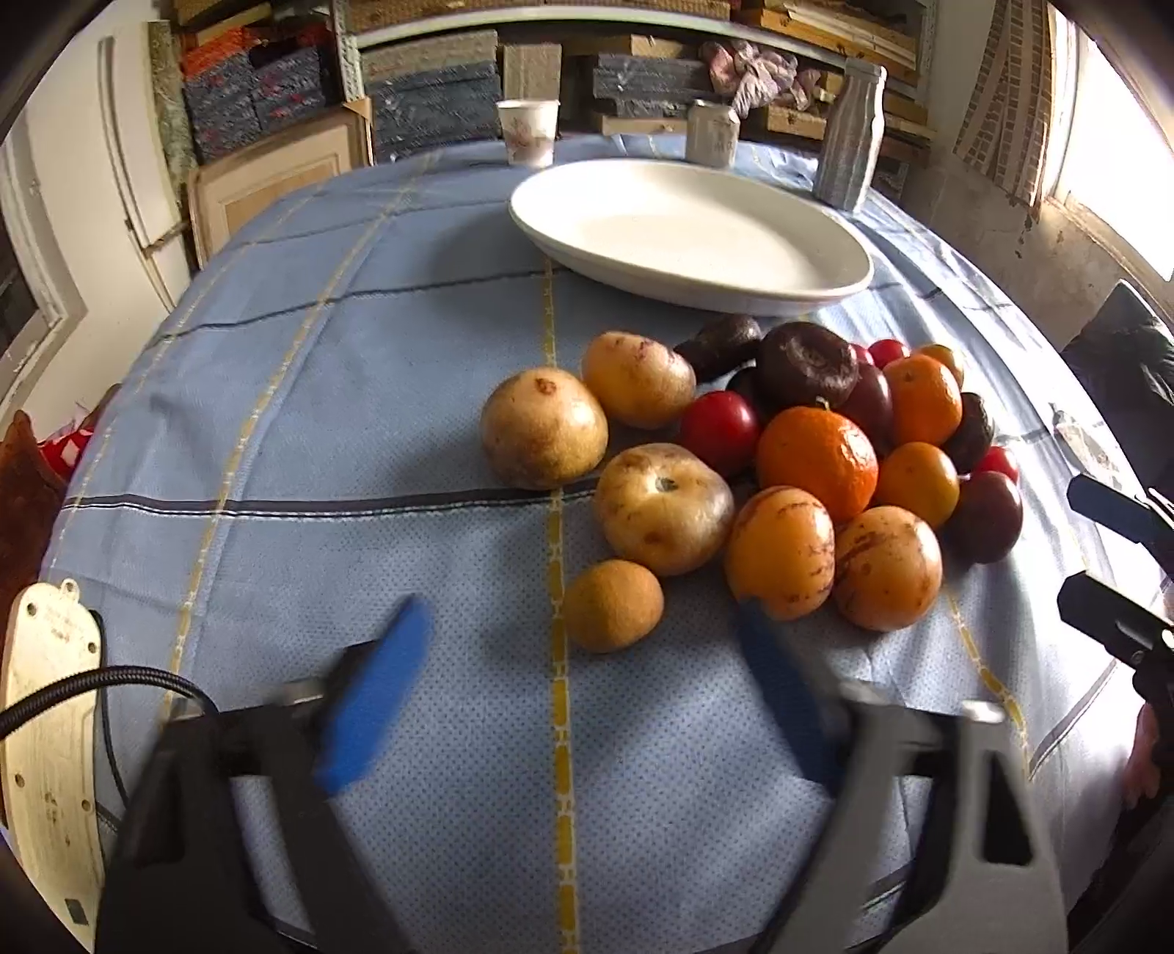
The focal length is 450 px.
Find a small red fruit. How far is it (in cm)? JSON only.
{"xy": [719, 425], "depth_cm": 15.3}
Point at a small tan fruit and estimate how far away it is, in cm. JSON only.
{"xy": [613, 604], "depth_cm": 11.7}
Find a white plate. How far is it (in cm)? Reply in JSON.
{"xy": [679, 233], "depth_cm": 29.1}
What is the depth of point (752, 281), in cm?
25.3
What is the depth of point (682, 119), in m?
1.012
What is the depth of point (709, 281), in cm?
19.1
